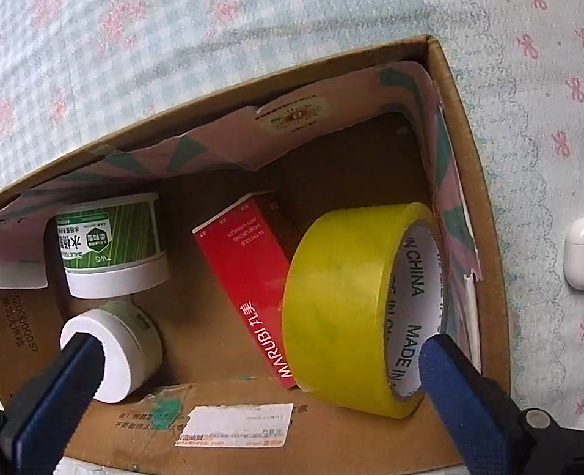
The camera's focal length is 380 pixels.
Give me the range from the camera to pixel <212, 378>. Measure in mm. 251 mm.
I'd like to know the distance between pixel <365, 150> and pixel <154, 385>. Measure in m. 0.233 m.
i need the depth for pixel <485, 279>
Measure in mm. 115 mm.
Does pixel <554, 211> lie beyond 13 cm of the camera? Yes.
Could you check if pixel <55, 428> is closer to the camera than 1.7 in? No.
